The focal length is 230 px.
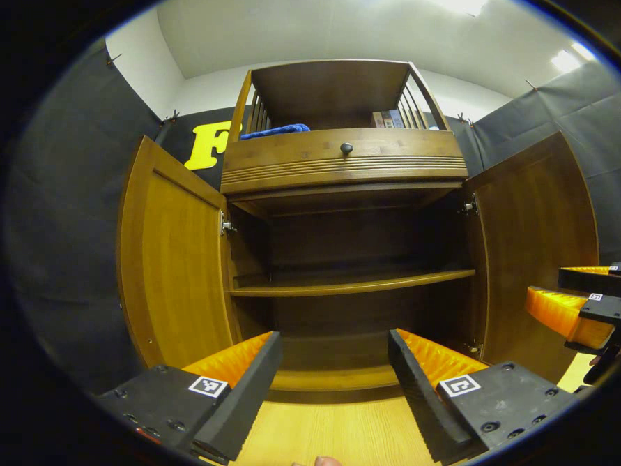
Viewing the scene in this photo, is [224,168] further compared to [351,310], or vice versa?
[351,310]

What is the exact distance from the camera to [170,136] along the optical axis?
98.9cm

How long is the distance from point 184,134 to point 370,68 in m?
1.019

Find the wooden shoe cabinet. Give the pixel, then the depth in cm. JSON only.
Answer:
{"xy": [345, 164], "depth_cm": 45.2}

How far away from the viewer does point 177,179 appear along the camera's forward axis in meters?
0.268

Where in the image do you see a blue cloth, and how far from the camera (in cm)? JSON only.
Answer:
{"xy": [276, 130], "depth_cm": 53.3}

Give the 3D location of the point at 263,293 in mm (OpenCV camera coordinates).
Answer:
(-96, 137, 427)

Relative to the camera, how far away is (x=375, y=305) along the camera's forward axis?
0.759m

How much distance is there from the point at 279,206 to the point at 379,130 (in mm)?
356

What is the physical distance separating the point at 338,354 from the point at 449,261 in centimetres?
47.0

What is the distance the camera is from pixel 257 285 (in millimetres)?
602

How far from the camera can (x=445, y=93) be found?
1.388 m

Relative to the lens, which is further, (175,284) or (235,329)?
(235,329)

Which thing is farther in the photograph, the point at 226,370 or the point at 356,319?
the point at 356,319

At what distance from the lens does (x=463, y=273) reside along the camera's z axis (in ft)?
1.290

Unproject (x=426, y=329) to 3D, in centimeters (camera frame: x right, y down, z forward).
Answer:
(42.6, 42.0, 68.6)

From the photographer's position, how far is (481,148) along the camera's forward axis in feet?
3.424

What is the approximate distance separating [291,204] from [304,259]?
11.33 inches

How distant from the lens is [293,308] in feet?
2.563
